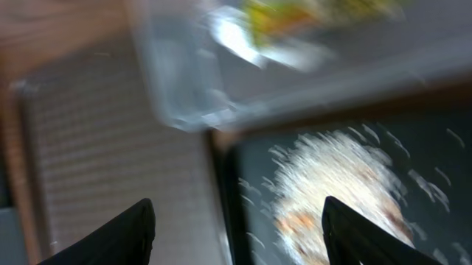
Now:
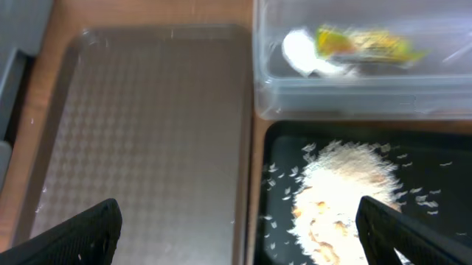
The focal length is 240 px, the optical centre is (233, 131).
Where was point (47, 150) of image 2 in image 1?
[42, 207]
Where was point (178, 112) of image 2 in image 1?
[135, 142]
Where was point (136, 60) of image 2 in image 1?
[77, 96]
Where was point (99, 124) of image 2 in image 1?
[72, 173]
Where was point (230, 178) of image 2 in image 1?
[204, 200]
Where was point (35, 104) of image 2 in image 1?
[14, 166]
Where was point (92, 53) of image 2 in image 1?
[37, 100]
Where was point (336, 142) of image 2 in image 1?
[306, 137]
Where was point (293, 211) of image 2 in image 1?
[275, 222]
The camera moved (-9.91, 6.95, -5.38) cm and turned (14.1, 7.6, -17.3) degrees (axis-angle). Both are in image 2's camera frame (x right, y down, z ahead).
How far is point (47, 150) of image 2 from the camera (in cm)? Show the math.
In image 1: (42, 207)
Lens distortion: small
Corrected for the turn = (42, 207) rotated by (-14.1, -7.6, 17.3) degrees = (-67, 210)
Parallax in x = -67 - 47 = -114 px
Pixels from centre = -67 - 233 = -300 px
Depth = (focal length · move right - pixels from centre · move ahead) / parallax = (240 · (-9.91) - (-300) · (-5.38)) / (-114) = (-2378.4 - 1614) / (-114) = -3992.4 / (-114) = 35.0 cm
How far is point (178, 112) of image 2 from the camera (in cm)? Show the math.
In image 1: (135, 142)
Lens distortion: small
Corrected for the turn = (135, 142) rotated by (-14.1, -7.6, 17.3) degrees = (84, 167)
Parallax in x = 84 - 178 = -94 px
Pixels from centre = 84 - 233 = -149 px
Depth = (focal length · move right - pixels from centre · move ahead) / parallax = (240 · (-9.91) - (-149) · (-5.38)) / (-94) = (-2378.4 - 801.62) / (-94) = -3180.02 / (-94) = 33.8 cm
